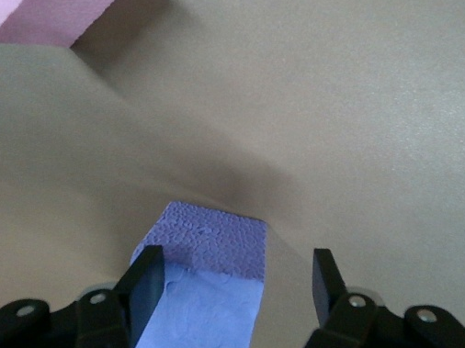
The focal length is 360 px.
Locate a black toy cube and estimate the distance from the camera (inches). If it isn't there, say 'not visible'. not visible
